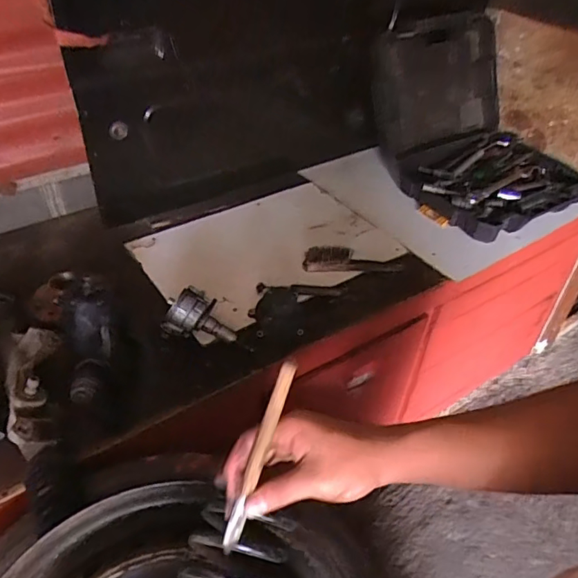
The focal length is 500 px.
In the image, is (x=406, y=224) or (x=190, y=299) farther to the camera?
(x=406, y=224)

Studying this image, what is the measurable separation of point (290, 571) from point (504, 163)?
1192 mm

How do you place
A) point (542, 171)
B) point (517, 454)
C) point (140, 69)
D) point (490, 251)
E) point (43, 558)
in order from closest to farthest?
point (517, 454), point (43, 558), point (140, 69), point (490, 251), point (542, 171)

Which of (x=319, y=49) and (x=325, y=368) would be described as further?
(x=319, y=49)

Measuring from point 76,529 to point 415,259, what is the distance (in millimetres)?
828

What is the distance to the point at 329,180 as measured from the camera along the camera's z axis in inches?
51.77

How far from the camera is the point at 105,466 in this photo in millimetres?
709

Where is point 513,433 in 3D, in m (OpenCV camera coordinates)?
(0.172, 0.111, 0.377)

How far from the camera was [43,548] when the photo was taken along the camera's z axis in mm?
496

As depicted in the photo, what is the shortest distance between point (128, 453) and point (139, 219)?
59.0cm

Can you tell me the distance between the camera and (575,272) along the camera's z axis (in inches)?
59.15

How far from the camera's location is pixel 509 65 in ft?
4.56

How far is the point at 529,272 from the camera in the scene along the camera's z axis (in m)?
1.31

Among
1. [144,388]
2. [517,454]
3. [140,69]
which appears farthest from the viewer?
[140,69]

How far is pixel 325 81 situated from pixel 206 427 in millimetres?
911

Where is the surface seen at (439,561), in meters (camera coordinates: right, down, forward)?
(0.386, 0.698, 1.264)

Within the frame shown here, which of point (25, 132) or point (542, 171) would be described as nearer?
point (25, 132)

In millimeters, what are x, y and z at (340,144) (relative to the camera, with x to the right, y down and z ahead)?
(152, -424, 1466)

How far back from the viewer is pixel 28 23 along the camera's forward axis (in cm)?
84.5

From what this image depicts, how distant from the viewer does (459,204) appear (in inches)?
46.88

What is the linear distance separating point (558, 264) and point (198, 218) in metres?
1.02

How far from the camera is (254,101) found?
1.32 meters

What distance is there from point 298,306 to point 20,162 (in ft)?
2.07
